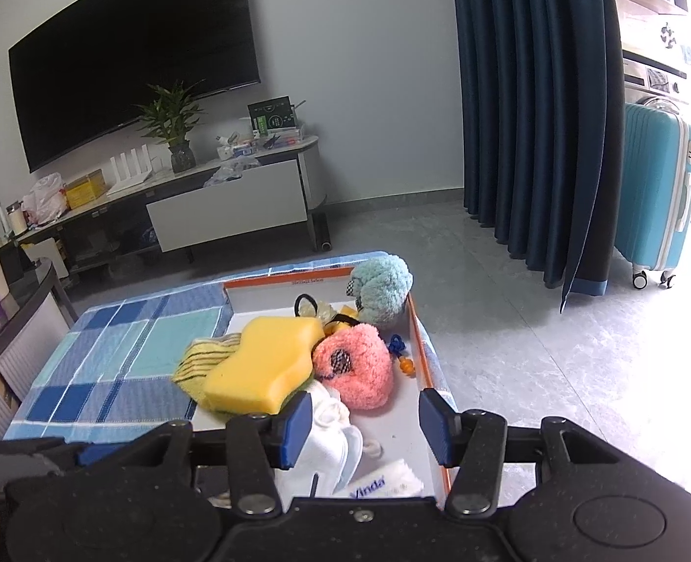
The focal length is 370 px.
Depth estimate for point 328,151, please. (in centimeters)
164.6 cm.

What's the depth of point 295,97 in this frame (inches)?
59.0 in.

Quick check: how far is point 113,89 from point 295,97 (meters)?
0.872 m.

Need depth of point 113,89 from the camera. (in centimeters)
125.6 cm.

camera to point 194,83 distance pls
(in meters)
1.318 m.

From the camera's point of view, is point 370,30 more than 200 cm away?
No.

